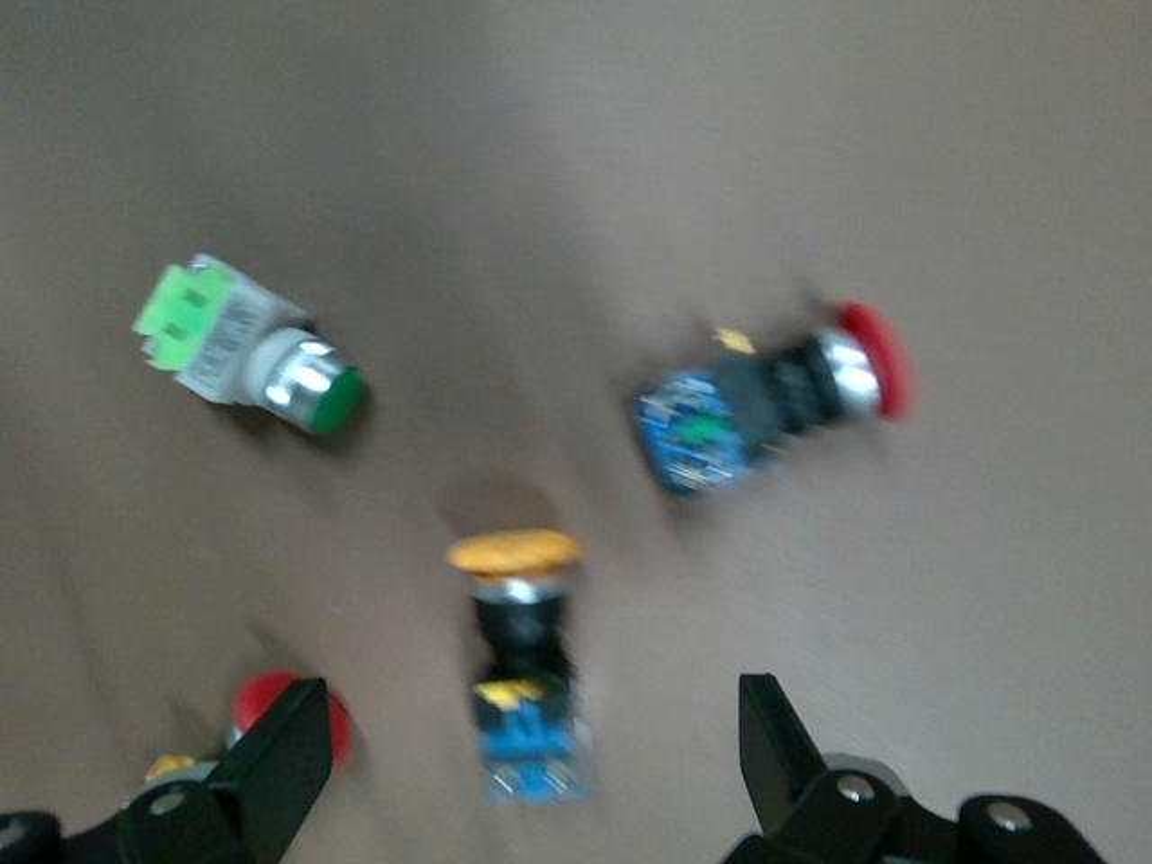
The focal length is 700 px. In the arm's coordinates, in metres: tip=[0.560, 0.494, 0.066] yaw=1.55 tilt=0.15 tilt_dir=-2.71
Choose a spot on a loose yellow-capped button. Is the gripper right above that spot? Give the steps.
Loose yellow-capped button: at (519, 648)
Where the gripper would land: (551, 641)
Offset right in the picture ≈ -0.010 m
Offset up in the picture ≈ -0.002 m
Picture right, in the arm's axes = (cos(yaw), sin(yaw)) = (cos(1.55), sin(1.55)) = (0.021, 1.000)
Picture up, in the arm's axes = (-sin(yaw), cos(yaw)) = (-1.000, 0.021)
Move = offset right × picture right + offset up × picture up = -0.010 × (0.021, 1.000) + (-0.002) × (-1.000, 0.021) = (0.002, -0.010) m
Goal = tip + move = (0.560, 0.494) + (0.002, -0.010) = (0.562, 0.484) m
Distance to move = √(0.002² + (-0.010)²) = 0.010 m
Lined up (within 0.02 m)? 0.010 < 0.02, so yes
